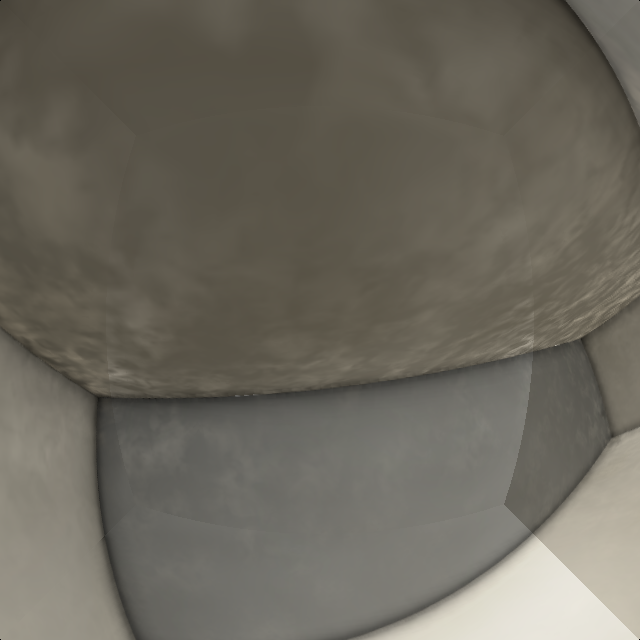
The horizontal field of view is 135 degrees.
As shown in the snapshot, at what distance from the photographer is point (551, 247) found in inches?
5.57

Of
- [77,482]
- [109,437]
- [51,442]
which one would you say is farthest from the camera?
[109,437]

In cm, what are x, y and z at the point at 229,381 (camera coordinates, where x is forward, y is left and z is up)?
(26.0, 9.1, -6.2)

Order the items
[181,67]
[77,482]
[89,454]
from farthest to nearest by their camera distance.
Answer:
[89,454]
[77,482]
[181,67]

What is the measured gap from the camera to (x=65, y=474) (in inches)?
5.95

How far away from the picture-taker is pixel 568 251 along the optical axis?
0.488ft

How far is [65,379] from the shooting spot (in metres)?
0.190

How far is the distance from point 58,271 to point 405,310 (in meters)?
0.214

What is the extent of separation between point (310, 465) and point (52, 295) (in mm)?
300

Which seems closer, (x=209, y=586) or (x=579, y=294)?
(x=209, y=586)

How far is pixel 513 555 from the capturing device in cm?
24.3

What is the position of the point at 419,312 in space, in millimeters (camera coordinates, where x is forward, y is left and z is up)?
(195, -74, 6)

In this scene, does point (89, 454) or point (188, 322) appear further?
point (89, 454)

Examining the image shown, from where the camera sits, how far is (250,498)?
0.832 ft

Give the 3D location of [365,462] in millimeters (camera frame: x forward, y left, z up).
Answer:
(306, -57, -178)

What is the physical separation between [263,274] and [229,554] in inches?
11.96

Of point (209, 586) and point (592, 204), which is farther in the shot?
point (209, 586)

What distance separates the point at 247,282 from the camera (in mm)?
130

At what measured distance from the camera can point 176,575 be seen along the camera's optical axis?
0.178 meters

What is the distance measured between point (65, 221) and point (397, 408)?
38.7 centimetres

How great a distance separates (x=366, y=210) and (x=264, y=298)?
72mm

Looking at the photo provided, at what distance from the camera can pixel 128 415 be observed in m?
0.259

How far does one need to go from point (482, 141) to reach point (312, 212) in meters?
0.074
